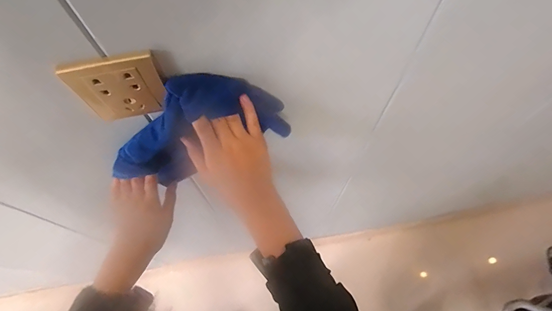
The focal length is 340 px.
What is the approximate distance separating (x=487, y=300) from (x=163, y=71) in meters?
1.564

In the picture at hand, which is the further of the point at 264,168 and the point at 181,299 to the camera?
the point at 181,299

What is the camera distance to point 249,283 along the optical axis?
1.635 meters

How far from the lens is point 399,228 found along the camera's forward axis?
1.432 metres

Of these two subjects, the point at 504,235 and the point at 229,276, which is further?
the point at 229,276

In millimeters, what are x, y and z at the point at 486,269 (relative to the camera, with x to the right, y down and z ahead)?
(829, 449, 1396)

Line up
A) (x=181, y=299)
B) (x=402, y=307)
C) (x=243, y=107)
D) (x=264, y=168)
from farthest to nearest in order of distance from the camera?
(x=181, y=299) > (x=402, y=307) > (x=264, y=168) > (x=243, y=107)

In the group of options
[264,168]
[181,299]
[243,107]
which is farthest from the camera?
[181,299]

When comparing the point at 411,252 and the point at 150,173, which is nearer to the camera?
the point at 150,173

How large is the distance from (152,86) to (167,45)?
0.157 feet

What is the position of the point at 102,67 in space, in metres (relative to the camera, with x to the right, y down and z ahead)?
(-0.157, -0.080, 0.297)

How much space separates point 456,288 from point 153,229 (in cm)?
137.5

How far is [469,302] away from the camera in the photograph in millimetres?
1416

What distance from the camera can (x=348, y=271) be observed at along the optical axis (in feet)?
4.600

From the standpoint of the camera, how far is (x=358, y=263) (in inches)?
55.59

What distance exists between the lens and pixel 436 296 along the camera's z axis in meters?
1.466

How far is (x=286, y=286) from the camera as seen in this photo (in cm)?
37.8

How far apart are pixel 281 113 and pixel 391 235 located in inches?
46.08

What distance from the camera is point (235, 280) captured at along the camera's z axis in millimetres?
1647

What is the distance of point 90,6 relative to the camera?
0.271 m

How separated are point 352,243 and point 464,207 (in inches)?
18.97

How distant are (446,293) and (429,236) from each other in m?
0.256

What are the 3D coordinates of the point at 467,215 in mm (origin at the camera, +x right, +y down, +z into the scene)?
(786, 243, 1439)
